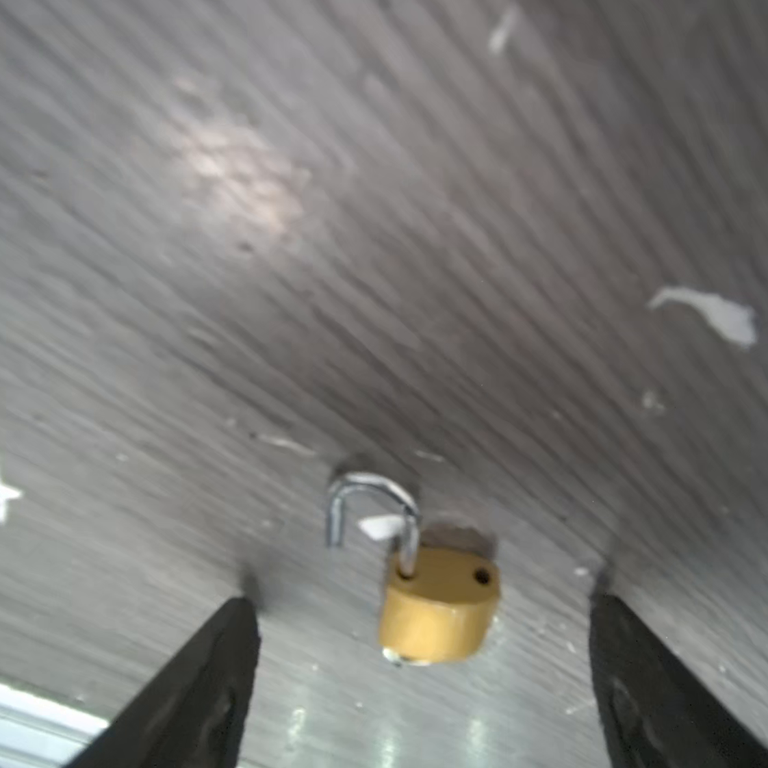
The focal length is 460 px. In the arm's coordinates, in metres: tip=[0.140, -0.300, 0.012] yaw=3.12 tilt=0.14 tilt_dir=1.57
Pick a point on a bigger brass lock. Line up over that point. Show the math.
Bigger brass lock: at (443, 584)
Where the gripper would land: (414, 628)
Error right in the image ≈ 0.006 m
Error up in the image ≈ 0.017 m
Image right, in the arm's axes = (cos(yaw), sin(yaw)) = (cos(3.12), sin(3.12)) = (-1.000, 0.022)
Image up, in the arm's axes = (-sin(yaw), cos(yaw)) = (-0.022, -1.000)
Move = error right · image right + error up · image up = 0.006 · (-1.000, 0.022) + 0.017 · (-0.022, -1.000) = (-0.006, -0.017) m
Goal = tip + move = (0.140, -0.300) + (-0.006, -0.017) = (0.134, -0.317) m
Distance to move = √((-0.006)² + (-0.017)²) = 0.018 m
Lined up before the move (within 0.02 m)? 0.018 < 0.02, so yes
